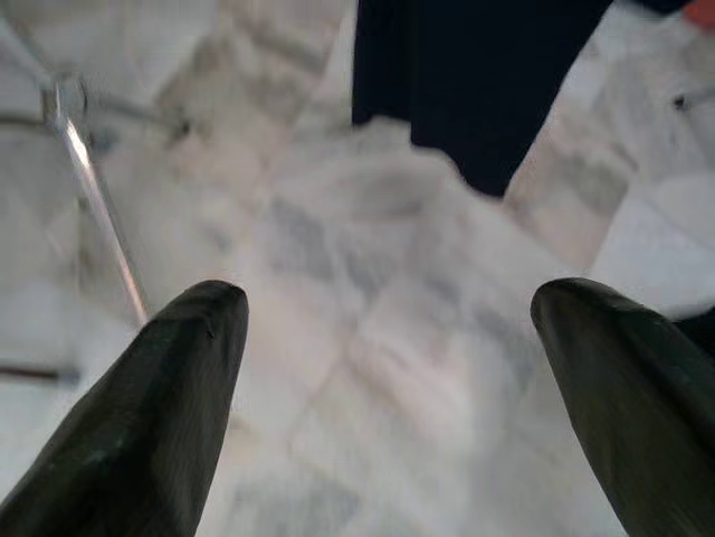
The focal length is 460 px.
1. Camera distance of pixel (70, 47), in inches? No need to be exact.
37 in
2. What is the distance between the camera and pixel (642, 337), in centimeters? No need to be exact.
7 cm
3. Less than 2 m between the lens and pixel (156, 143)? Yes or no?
yes
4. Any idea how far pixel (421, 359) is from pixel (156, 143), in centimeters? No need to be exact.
63 cm
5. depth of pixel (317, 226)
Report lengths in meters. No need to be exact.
0.81 m
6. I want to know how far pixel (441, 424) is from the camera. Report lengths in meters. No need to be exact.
0.67 m
